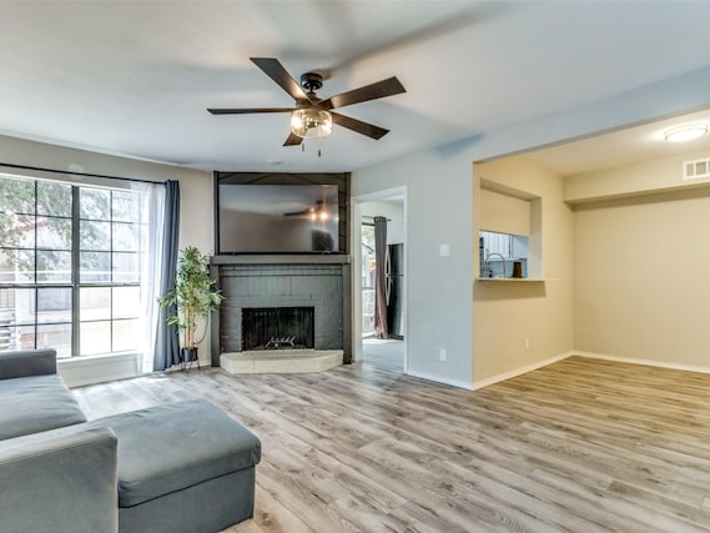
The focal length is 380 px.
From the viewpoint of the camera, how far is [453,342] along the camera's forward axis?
4.20m

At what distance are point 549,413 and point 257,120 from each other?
366 centimetres

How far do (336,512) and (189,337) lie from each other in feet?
11.9

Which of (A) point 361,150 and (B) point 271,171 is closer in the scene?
(A) point 361,150

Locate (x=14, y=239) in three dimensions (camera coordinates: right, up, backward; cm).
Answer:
(-354, 29, -396)

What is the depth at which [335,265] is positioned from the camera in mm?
5439

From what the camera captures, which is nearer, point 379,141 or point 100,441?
point 100,441

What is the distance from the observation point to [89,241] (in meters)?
4.44

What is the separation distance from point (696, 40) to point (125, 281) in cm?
561

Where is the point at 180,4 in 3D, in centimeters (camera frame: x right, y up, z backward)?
(-90, 135, -197)

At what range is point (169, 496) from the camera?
66.1 inches

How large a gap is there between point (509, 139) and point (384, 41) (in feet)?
6.20

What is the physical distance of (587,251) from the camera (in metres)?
5.78

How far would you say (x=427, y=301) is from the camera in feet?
14.7

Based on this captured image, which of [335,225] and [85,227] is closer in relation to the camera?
[85,227]

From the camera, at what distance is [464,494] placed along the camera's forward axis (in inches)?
84.4

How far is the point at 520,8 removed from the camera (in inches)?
79.8

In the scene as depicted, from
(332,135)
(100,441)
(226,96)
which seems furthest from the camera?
(332,135)

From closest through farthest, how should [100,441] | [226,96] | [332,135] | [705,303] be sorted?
[100,441], [226,96], [332,135], [705,303]

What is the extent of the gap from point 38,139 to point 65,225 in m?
0.92

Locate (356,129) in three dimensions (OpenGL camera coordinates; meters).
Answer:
(0.01, 1.02, -2.86)

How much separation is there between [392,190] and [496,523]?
3.72m

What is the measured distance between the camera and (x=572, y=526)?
1885 millimetres
